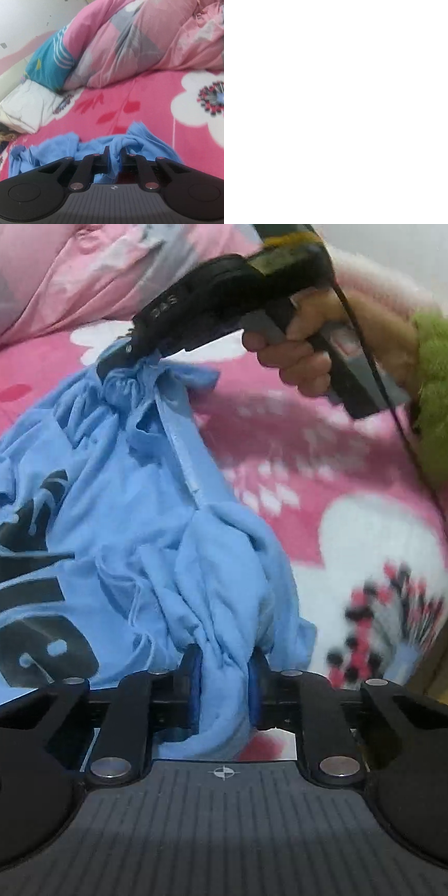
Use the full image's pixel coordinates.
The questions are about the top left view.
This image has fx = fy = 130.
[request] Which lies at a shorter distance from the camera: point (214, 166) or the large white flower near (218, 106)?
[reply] That would be point (214, 166).
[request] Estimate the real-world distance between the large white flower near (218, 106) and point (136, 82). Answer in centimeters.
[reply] 25.6 centimeters or so.
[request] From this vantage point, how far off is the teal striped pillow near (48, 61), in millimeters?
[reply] 498 millimeters or so.
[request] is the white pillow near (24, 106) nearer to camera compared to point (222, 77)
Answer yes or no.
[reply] no
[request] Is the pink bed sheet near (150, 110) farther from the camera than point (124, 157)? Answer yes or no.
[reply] yes
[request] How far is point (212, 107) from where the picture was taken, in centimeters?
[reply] Close to 19.1 centimeters.
